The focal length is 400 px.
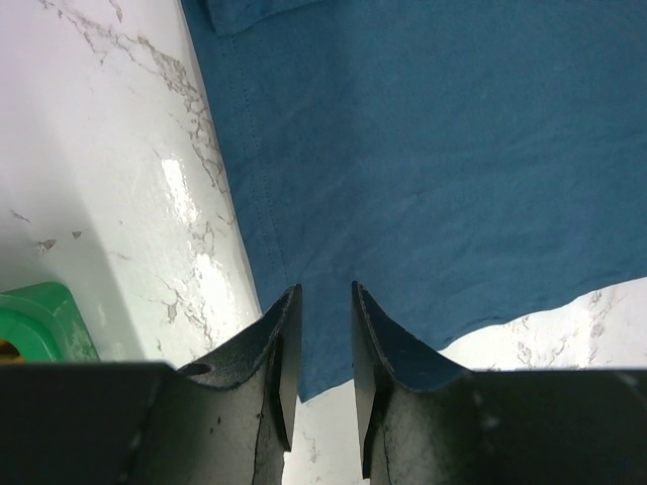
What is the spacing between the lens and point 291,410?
12.2cm

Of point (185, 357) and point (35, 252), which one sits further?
point (185, 357)

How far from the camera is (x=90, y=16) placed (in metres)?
0.165

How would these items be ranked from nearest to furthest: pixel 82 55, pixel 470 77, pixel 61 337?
1. pixel 61 337
2. pixel 82 55
3. pixel 470 77

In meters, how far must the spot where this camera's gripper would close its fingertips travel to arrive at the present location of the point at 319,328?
0.097

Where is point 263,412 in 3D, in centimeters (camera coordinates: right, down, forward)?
(-1.2, 3.1, 7.3)

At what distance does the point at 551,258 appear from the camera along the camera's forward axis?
26.8 cm

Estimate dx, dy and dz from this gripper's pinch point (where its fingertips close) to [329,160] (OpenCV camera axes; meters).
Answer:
(0.002, -0.063, 0.061)

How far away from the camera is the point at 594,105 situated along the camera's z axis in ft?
0.787

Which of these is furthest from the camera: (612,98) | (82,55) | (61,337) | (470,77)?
(612,98)

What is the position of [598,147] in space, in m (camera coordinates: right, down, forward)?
(0.172, -0.062, 0.250)

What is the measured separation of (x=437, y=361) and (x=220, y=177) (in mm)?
155

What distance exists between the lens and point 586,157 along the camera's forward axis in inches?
9.85

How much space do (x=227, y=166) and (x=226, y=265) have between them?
0.053m

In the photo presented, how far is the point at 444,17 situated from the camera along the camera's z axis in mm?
201

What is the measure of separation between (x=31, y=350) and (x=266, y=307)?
11.2 centimetres

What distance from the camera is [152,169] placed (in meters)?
0.190

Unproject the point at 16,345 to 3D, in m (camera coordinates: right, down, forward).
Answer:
(-0.111, 0.036, 0.139)

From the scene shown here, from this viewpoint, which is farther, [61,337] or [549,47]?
[549,47]

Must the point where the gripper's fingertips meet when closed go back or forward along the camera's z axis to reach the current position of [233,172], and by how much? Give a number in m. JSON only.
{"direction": "forward", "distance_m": 0.049}

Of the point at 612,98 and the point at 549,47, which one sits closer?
the point at 549,47

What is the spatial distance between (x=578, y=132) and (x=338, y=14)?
0.541 feet

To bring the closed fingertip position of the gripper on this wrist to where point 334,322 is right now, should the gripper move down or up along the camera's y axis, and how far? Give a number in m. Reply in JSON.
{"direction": "down", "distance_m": 0.030}

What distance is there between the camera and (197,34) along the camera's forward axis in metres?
0.175

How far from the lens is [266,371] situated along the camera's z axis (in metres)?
0.077

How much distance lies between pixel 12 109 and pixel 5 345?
103 millimetres

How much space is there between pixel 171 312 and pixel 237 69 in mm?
130
